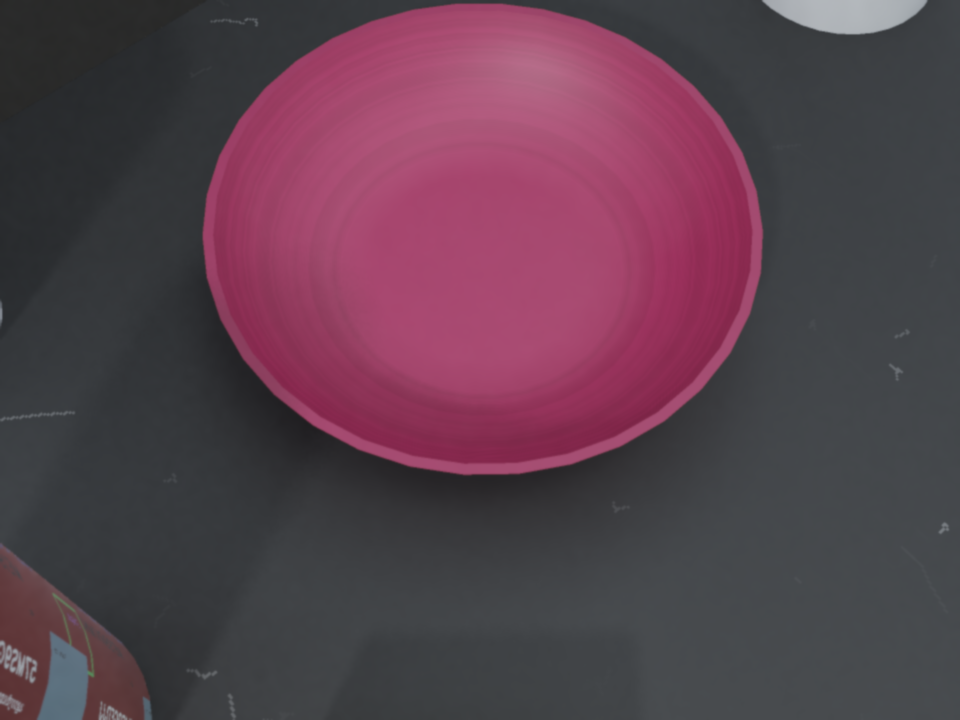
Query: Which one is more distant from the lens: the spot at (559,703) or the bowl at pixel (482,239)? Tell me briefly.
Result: Looks like the bowl at pixel (482,239).
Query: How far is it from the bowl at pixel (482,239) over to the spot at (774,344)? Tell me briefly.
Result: Roughly 9.9cm.
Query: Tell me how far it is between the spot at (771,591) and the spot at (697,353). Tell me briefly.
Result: Looks like 7.1cm.
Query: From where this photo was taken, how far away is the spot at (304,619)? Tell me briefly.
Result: 31.3cm from the camera.
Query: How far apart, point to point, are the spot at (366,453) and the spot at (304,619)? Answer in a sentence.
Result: It's about 5.2cm.
